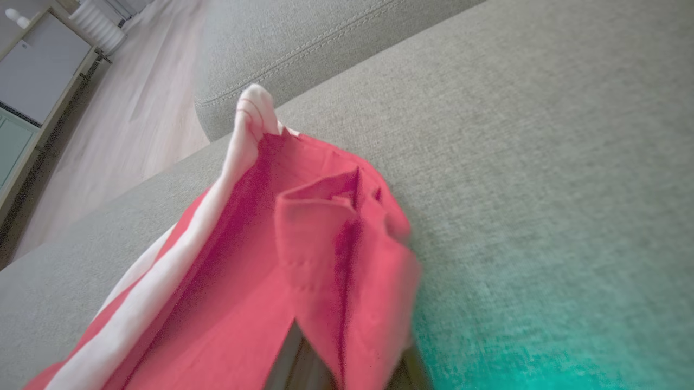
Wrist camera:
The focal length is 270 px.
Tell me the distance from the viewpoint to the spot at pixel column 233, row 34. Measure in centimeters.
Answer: 31.6 centimeters
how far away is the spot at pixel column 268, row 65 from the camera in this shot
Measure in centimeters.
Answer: 29.5 centimeters
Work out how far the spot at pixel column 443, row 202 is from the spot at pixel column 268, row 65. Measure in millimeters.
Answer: 286 millimeters
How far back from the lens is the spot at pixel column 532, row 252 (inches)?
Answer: 3.0 inches
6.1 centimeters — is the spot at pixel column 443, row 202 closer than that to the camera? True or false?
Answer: False
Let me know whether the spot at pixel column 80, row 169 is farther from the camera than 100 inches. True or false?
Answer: False
